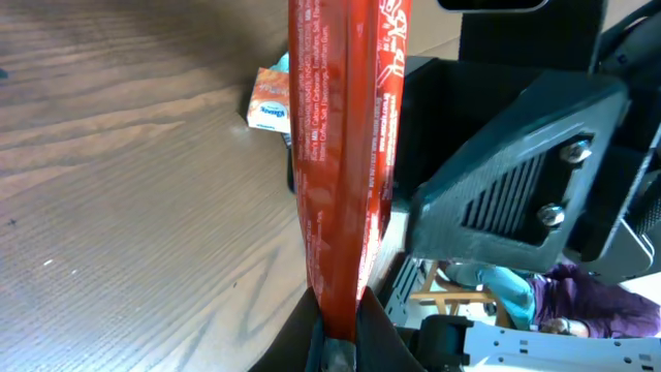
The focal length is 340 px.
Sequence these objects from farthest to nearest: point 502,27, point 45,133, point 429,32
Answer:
point 429,32 > point 45,133 > point 502,27

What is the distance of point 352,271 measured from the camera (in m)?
0.074

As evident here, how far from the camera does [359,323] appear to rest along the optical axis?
0.234 ft

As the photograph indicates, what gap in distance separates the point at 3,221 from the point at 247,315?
22.8cm

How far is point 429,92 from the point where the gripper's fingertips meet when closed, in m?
0.089

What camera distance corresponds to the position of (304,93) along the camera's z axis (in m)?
0.075

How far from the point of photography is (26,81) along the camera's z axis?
0.248 meters

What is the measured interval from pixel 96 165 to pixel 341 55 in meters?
0.286

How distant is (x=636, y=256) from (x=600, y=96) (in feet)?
0.483

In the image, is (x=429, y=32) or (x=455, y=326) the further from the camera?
(x=429, y=32)

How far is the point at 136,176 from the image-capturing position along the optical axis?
0.301m

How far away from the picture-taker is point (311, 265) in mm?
80

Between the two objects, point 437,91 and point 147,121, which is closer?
point 437,91

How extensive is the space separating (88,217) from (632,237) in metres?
0.365

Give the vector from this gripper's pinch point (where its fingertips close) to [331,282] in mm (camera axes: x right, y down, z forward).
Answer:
(1, -12, -19)

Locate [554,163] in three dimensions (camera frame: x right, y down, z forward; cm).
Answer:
(6.4, -0.7, 9.6)

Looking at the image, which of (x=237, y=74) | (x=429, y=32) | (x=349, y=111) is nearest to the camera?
(x=349, y=111)

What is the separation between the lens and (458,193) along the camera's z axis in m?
0.075

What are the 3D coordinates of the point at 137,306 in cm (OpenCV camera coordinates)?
(-16.7, 10.3, 28.5)

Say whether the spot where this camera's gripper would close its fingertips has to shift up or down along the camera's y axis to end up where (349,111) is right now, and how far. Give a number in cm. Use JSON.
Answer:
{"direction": "up", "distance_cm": 4.9}

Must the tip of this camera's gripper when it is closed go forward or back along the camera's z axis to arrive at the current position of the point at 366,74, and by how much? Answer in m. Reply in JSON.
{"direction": "back", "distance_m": 0.027}

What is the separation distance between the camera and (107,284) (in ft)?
0.886

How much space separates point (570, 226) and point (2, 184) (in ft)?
1.079

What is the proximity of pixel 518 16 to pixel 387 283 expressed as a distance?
0.529m

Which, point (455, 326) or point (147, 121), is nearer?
point (147, 121)

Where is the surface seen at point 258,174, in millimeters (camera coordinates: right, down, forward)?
(-92, -15, 416)

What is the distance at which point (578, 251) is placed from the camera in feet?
0.401
